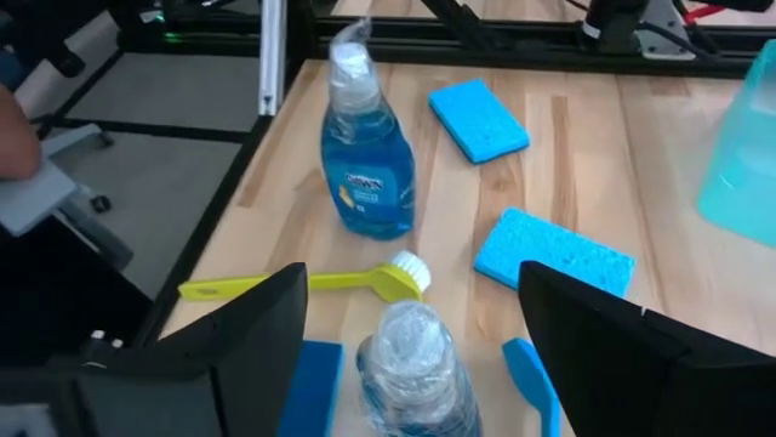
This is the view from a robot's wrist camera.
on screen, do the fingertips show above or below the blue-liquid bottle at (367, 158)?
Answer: The fingertips appear below the blue-liquid bottle at (367, 158) in the picture.
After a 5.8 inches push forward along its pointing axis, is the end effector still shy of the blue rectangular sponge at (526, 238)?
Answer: yes
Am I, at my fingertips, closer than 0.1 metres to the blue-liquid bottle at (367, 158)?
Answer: no
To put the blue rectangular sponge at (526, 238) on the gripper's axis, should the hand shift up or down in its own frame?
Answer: It's down in the gripper's frame.
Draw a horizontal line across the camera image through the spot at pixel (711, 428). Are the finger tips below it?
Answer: No.
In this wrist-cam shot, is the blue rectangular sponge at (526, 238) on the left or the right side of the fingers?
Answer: Right, I think.
